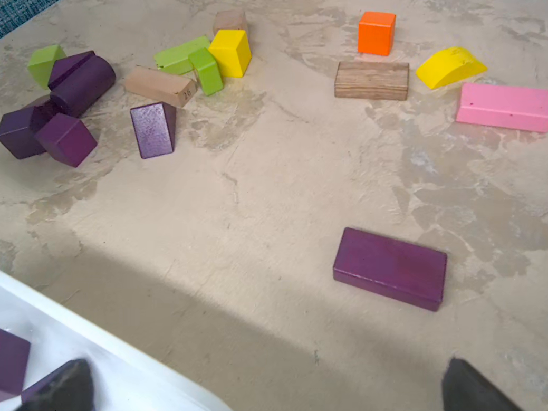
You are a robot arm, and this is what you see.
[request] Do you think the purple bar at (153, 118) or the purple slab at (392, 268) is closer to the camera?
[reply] the purple slab
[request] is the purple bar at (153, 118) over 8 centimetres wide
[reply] no
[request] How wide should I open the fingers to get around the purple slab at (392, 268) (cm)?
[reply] 3 centimetres
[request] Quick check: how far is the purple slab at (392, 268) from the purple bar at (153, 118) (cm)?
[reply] 22 centimetres
